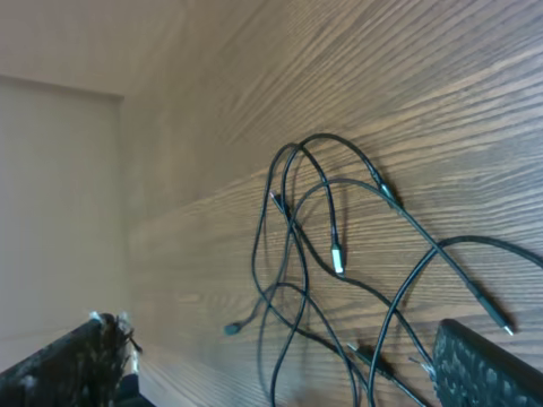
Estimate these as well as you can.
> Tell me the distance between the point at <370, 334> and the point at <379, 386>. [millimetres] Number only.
46
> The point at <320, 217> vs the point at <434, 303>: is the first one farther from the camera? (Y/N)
Y
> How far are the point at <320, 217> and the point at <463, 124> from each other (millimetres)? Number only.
170
